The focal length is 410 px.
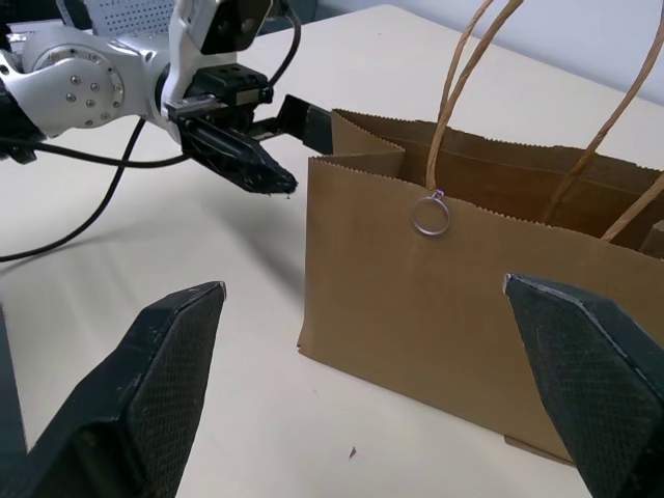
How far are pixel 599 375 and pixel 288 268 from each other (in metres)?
0.275

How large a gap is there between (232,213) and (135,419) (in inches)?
12.64

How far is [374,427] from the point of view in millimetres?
250

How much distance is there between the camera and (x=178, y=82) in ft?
0.777

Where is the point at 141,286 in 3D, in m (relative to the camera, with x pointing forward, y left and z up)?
(0.316, 0.144, -0.030)

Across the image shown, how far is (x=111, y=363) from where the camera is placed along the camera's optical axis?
64mm

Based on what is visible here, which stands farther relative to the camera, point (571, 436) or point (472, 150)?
point (472, 150)

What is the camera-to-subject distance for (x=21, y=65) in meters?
0.239

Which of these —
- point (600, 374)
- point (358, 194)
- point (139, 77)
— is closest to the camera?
point (600, 374)

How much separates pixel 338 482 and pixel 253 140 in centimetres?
19.7

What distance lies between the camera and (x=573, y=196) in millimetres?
211

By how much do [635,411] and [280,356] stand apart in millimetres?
239

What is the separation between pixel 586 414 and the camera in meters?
0.071

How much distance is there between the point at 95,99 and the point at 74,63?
0.022 meters

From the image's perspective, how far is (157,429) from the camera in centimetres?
6.5

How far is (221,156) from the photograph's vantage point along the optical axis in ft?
0.735

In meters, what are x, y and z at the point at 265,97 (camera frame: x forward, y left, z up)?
(0.260, 0.039, 0.097)

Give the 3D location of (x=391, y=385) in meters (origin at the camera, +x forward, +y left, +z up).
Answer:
(0.258, -0.041, -0.086)

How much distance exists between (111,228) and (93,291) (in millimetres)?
65

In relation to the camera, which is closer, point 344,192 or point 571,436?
point 571,436

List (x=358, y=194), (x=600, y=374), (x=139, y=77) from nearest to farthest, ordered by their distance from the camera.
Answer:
(x=600, y=374) → (x=358, y=194) → (x=139, y=77)

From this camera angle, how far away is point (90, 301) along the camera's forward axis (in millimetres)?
307
